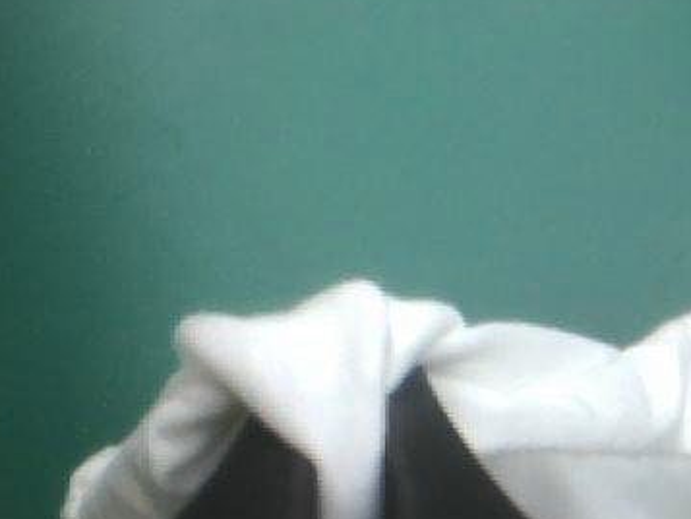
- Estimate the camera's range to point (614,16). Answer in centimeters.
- 54.8 cm
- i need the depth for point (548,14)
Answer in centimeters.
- 54.5 cm
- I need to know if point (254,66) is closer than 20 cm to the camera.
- No
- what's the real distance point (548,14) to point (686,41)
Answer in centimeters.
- 8.0 cm
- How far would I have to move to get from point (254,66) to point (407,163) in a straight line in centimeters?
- 10.1 cm
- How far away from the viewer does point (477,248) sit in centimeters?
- 48.1 cm
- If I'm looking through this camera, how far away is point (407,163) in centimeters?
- 49.8 cm
